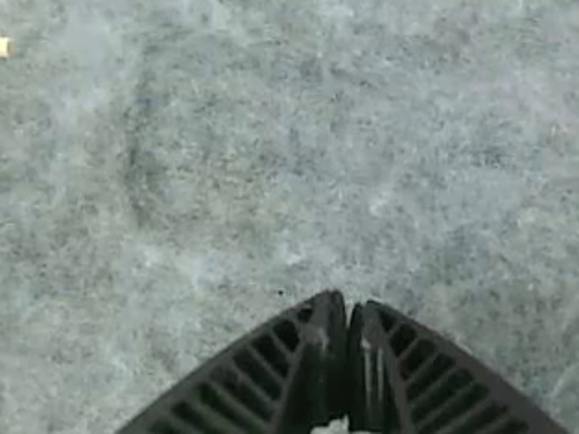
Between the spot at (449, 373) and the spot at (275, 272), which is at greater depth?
The spot at (275, 272)

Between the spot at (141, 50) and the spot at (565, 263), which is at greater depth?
The spot at (141, 50)

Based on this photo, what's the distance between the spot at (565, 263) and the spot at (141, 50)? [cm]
About 10.6cm

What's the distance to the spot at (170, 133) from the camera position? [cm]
About 18.7cm

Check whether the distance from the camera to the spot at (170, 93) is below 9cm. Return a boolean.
False

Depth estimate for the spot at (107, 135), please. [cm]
About 18.8cm

